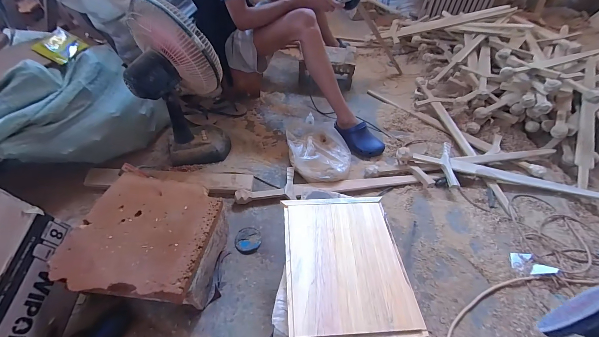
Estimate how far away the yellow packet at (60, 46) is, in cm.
87.0
